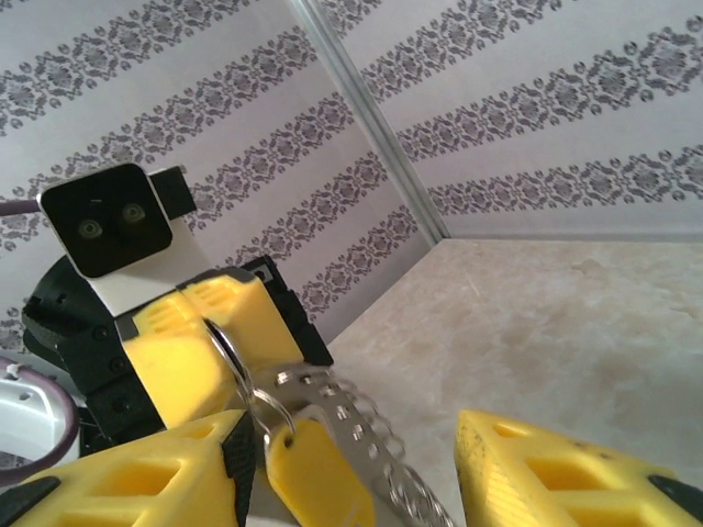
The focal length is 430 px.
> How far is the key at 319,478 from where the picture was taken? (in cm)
about 12.5 centimetres
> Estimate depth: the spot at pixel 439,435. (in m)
about 0.483 metres
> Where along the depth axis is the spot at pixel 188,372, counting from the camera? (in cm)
about 12.8 centimetres
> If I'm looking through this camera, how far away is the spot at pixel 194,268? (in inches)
about 8.2 inches
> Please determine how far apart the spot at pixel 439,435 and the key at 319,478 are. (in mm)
about 394 millimetres
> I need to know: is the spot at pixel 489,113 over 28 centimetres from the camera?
yes
